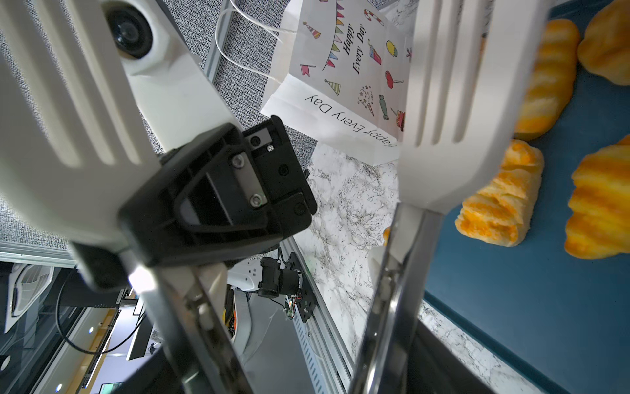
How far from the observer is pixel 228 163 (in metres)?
0.11

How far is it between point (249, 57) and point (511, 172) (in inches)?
27.74

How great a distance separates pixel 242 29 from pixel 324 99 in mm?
520

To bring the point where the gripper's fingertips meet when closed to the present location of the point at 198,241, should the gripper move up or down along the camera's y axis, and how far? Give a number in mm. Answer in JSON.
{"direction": "up", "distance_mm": 35}

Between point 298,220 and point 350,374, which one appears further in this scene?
point 350,374

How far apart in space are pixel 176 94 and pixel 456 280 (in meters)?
0.36

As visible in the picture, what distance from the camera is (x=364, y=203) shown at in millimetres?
490

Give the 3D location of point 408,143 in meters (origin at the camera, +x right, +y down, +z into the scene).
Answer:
(0.033, -0.014, 0.070)

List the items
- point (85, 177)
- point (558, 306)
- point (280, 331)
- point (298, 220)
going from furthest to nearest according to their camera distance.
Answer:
point (280, 331)
point (558, 306)
point (298, 220)
point (85, 177)

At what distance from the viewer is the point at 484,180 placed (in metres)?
0.06

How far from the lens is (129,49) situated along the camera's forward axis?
0.11 m

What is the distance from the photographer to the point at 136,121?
62mm

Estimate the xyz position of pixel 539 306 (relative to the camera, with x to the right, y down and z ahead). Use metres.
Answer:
(0.235, 0.110, 0.221)

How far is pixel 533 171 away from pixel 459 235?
0.11 meters

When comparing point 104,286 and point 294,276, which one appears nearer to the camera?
point 104,286

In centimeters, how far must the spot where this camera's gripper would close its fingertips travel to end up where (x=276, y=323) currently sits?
70.1

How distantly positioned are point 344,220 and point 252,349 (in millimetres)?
614

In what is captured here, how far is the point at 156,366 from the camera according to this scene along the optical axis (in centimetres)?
6.6

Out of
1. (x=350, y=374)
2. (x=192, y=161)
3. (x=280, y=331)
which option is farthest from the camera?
(x=280, y=331)

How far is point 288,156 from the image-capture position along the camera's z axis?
137 mm

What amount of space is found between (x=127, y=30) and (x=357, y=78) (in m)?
0.30

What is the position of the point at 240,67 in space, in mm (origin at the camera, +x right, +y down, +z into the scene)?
(-203, -357, 688)

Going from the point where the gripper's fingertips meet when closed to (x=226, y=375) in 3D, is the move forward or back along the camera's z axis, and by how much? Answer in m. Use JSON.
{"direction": "back", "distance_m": 0.035}

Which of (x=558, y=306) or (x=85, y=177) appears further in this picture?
(x=558, y=306)

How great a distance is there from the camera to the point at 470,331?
0.26m

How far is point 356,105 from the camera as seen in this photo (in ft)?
1.09

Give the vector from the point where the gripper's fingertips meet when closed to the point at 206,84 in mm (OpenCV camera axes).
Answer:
(-54, -105, 28)
